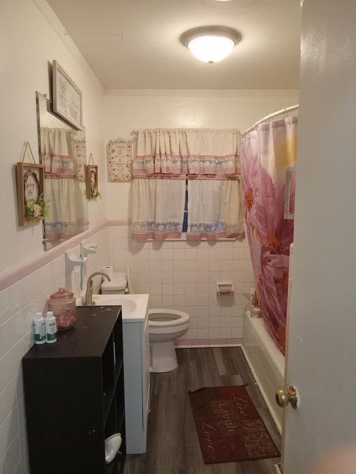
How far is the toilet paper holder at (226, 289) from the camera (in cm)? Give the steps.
Opposite edges: (216, 289), (233, 289)
Physical size ≈ 16.8 cm
Apparent size = 233 - 216 = 17 px
Focal length ≈ 350 px
Distance from the camera = focal length · physical size / apparent size = 350 · 16.8 / 17 = 345.9 cm
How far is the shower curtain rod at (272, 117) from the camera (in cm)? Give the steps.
Opposite edges: (242, 134), (298, 106)
Physical size ≈ 38.8 cm
Apparent size = √((298 - 242)² + (134 - 106)²) = 63 px
Distance from the camera = focal length · physical size / apparent size = 350 · 38.8 / 63 = 215.6 cm
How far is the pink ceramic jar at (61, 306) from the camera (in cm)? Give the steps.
Opposite edges: (61, 288), (61, 330)
Physical size ≈ 19.8 cm
Apparent size = 330 - 288 = 42 px
Distance from the camera = focal length · physical size / apparent size = 350 · 19.8 / 42 = 165.0 cm
